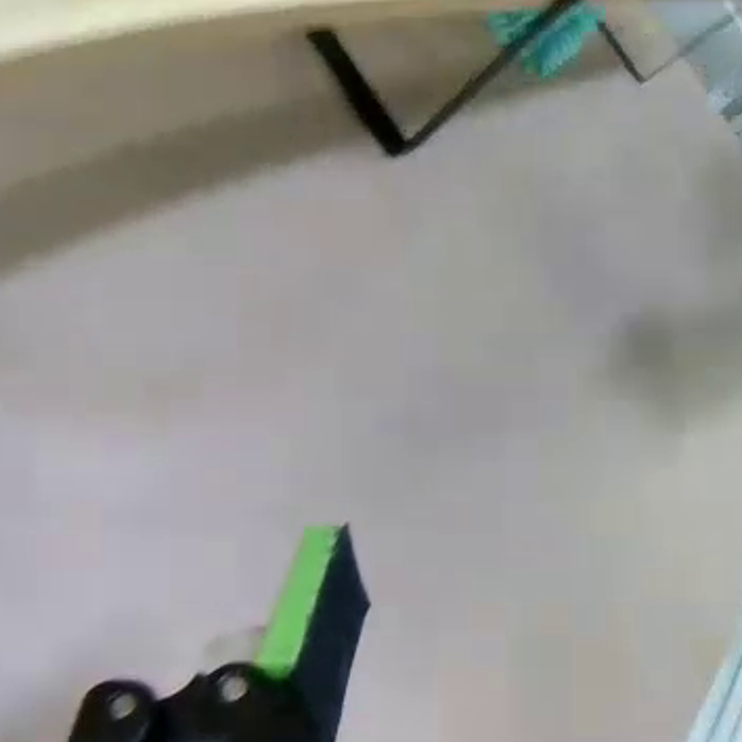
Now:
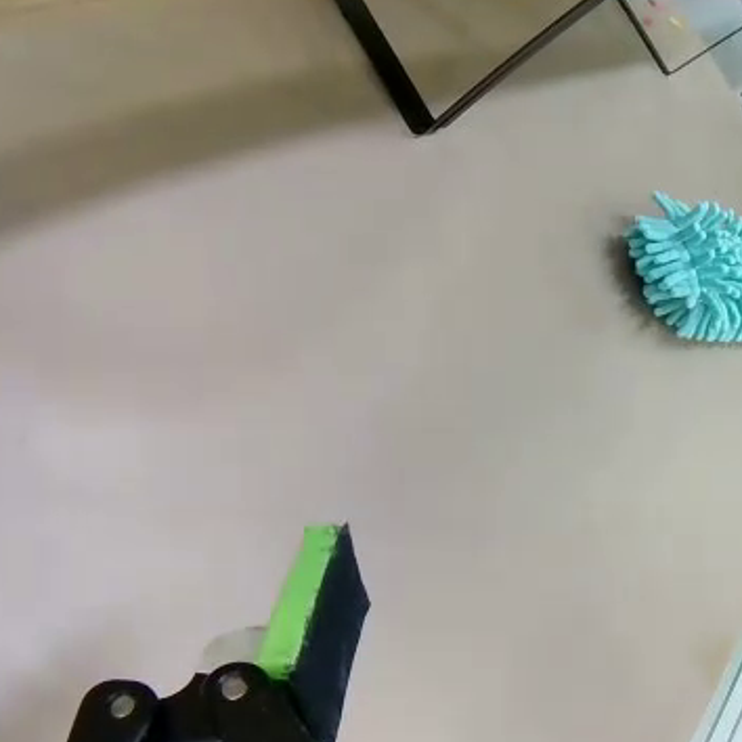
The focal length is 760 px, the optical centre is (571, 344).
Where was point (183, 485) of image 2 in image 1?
[176, 503]
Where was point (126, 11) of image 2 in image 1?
[104, 53]
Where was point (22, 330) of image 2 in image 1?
[18, 363]
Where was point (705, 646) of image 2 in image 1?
[696, 642]
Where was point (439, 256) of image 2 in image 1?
[416, 274]
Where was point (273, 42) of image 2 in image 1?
[247, 75]
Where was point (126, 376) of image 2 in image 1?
[119, 402]
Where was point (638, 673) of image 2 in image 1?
[628, 671]
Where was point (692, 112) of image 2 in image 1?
[668, 118]
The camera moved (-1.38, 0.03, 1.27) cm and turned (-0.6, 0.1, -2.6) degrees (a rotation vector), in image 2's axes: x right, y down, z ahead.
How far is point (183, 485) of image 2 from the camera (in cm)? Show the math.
Same point in image 1: (176, 503)
Lens distortion: too large to triangulate
Depth by eye ≈ 26.1 cm
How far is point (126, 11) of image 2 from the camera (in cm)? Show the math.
Same point in image 1: (104, 53)
Lens distortion: too large to triangulate
Depth by eye ≈ 30.4 cm
